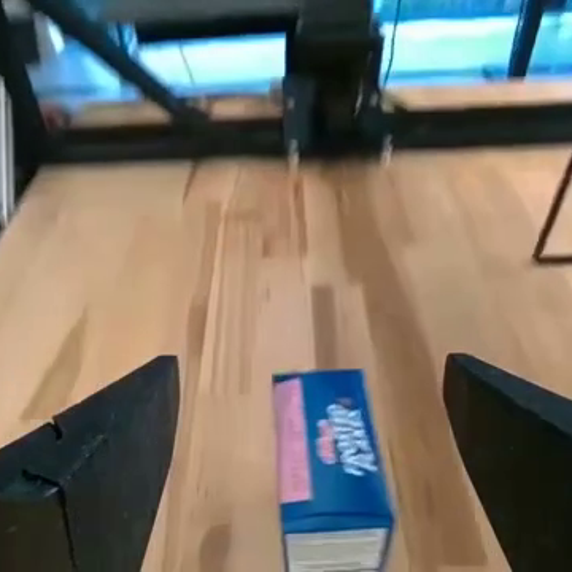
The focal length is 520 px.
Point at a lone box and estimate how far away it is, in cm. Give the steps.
Pixel: (331, 467)
Edges: (278, 476), (381, 468)
Size in pixels = √((381 - 278)² + (476 - 468)²) = 103 px
Real size ≈ 4.0 cm
Depth = focal length × real size / size in pixels = 520 × 4.0 / 103 = 20.2 cm
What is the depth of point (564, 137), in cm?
60.4
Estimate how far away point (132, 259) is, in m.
0.494
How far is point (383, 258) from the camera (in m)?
0.475
